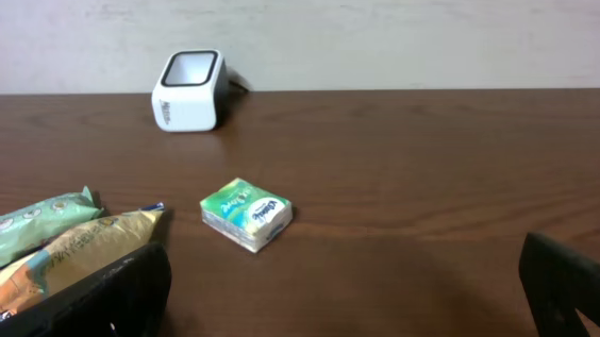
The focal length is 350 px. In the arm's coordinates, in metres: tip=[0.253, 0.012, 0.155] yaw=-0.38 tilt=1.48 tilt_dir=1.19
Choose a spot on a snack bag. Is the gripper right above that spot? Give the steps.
Snack bag: pixel (40, 220)
Going straight down, the gripper lands: below the picture
Error right in the picture ≈ -0.264 m
Error up in the picture ≈ 0.160 m
Picture right, in the arm's axes = (cos(yaw), sin(yaw)) = (cos(-0.38), sin(-0.38)) = (0.929, -0.371)
Picture up, in the arm's axes = (-sin(yaw), cos(yaw)) = (0.371, 0.929)
Move = error right × picture right + error up × picture up = -0.264 × (0.929, -0.371) + 0.160 × (0.371, 0.929) = (-0.186, 0.247) m
Goal = tip + move = (0.253, 0.012) + (-0.186, 0.247) = (0.067, 0.259) m
Length of the move = √((-0.186)² + 0.247²) = 0.309 m
Lined up (within 0.02 m)? 0.309 ≥ 0.02, so no
